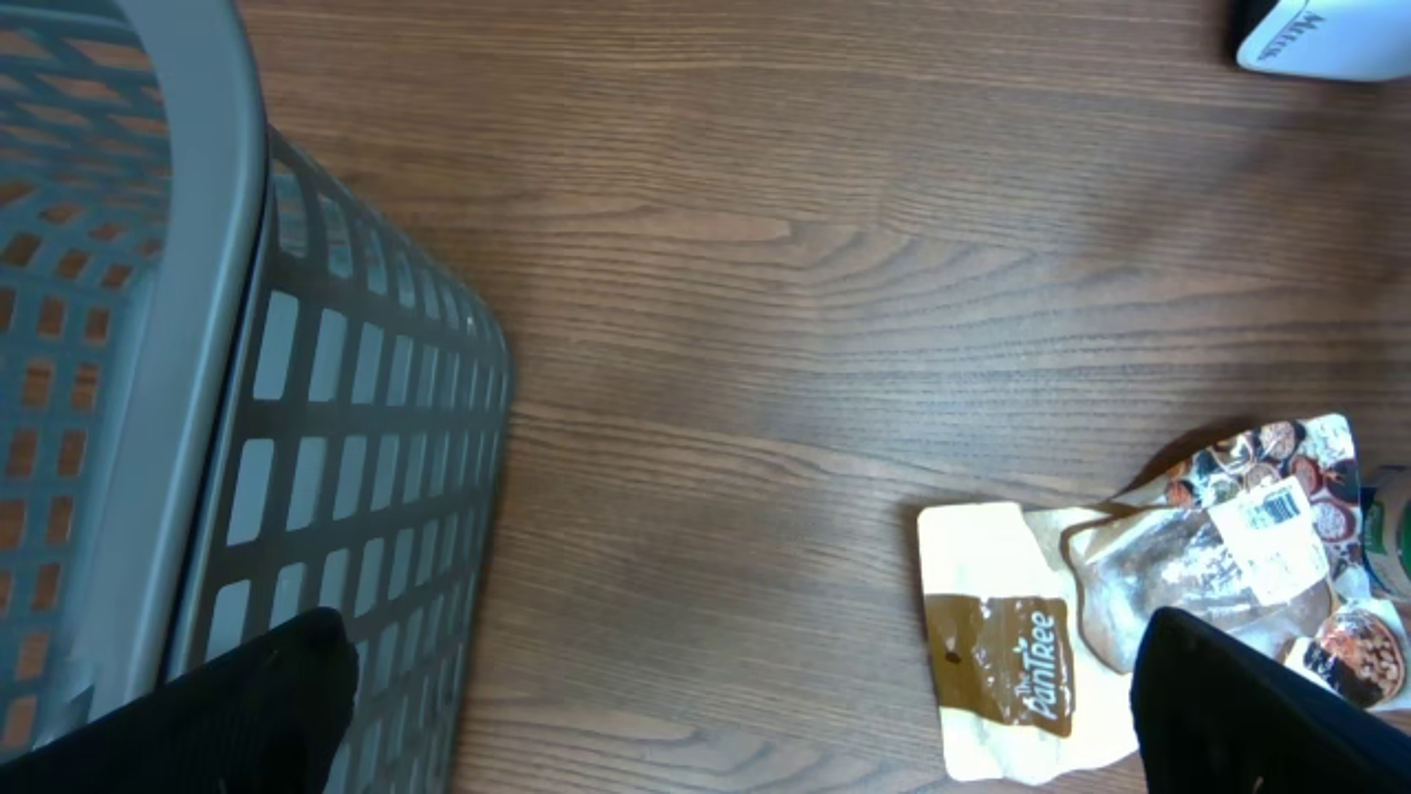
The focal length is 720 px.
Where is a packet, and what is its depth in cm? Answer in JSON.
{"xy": [1226, 541], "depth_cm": 33.3}
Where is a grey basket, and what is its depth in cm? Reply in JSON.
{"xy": [256, 387], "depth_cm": 16.7}
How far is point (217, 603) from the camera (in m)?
0.161
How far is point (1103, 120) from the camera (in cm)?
38.6
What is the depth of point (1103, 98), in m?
0.387
